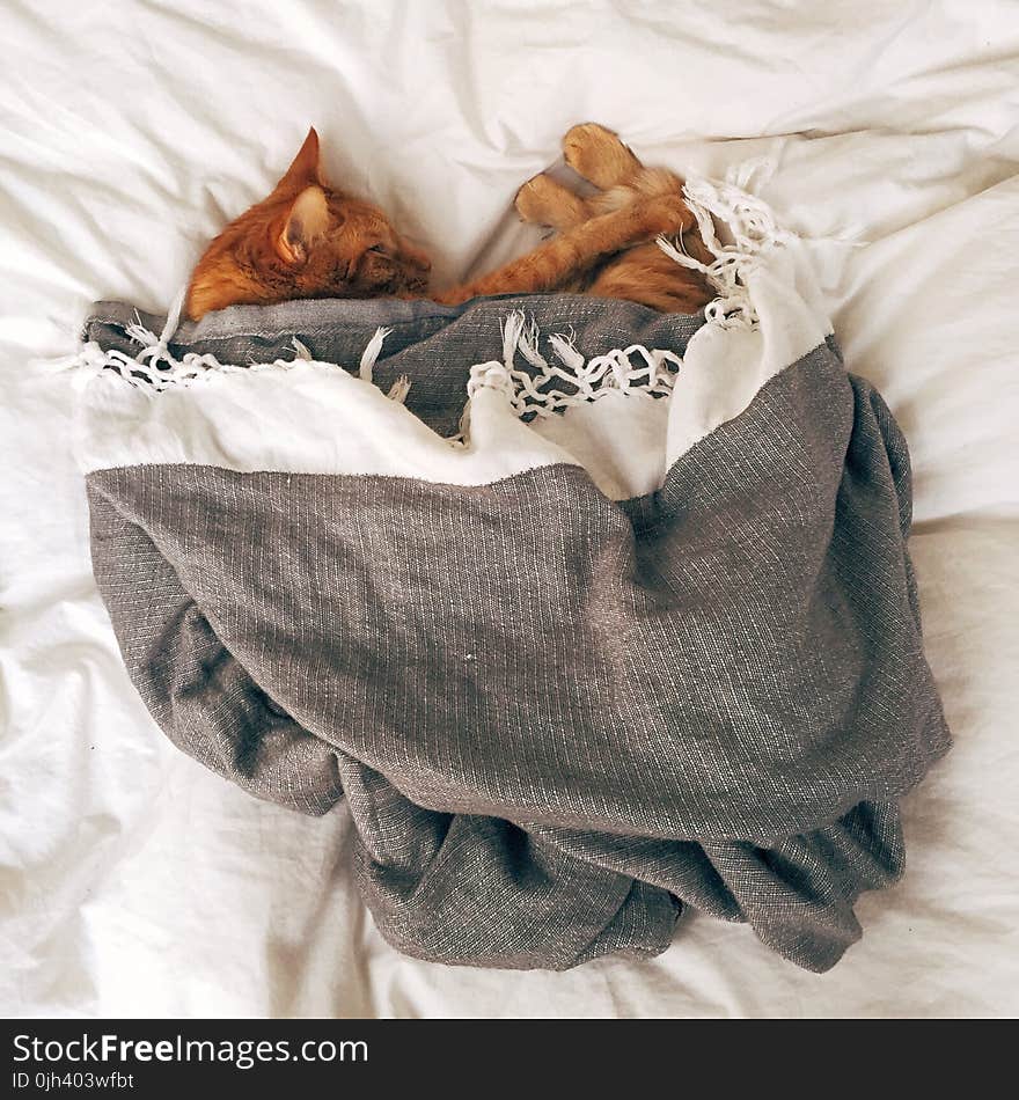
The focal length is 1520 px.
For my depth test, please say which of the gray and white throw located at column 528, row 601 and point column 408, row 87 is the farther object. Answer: Point column 408, row 87 is the more distant one.
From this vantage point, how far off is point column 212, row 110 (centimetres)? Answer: About 83.5 centimetres from the camera.
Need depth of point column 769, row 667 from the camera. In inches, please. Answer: It's 27.7 inches away.
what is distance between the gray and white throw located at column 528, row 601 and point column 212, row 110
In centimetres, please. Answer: It's about 33.3 centimetres.
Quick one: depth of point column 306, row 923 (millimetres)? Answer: It's about 751 millimetres away.
